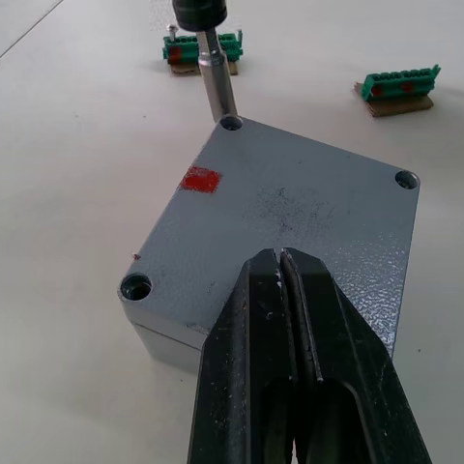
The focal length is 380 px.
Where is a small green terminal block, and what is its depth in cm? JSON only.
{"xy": [384, 86], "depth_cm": 23.2}
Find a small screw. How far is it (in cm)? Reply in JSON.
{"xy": [171, 34], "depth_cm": 24.5}
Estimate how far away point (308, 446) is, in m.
0.063
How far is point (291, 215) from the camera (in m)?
0.115
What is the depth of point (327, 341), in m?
0.062
